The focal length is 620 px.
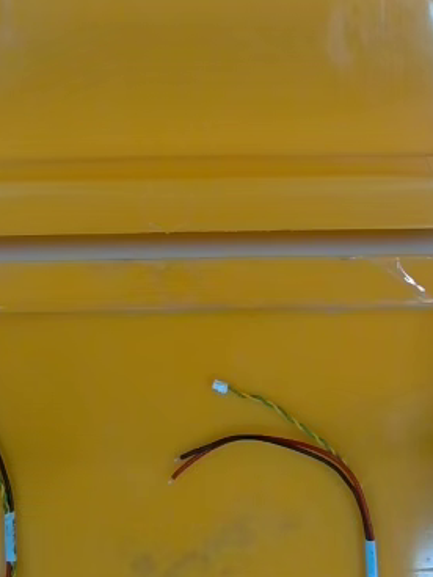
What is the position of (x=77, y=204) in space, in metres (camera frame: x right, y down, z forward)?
(-0.038, -0.023, 0.169)

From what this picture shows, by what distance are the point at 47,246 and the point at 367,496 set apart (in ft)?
0.58

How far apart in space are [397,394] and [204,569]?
0.375 feet

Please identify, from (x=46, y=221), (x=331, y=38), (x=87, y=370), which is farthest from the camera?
(x=87, y=370)

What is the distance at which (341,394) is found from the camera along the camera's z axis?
254mm

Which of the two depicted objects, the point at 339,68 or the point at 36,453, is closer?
the point at 339,68

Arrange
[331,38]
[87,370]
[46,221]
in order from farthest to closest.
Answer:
[87,370], [331,38], [46,221]

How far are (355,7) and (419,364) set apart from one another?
0.14 meters

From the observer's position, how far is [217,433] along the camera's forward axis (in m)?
0.26

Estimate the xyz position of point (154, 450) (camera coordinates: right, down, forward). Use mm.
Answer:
(-26, 68, 254)

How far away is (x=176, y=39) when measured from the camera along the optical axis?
221 millimetres

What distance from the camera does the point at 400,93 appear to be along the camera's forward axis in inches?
9.04

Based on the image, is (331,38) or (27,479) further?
(27,479)

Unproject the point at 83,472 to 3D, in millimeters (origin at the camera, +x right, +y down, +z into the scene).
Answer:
(-56, 78, 255)

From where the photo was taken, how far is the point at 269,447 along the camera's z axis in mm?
257

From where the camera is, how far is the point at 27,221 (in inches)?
6.64

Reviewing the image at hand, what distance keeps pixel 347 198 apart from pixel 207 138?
0.245ft

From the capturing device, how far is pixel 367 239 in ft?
0.58

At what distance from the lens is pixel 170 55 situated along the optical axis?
8.72 inches

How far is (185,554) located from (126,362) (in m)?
0.09

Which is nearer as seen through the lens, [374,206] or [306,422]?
[374,206]

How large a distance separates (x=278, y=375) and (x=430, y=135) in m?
0.11

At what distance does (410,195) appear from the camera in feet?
0.57
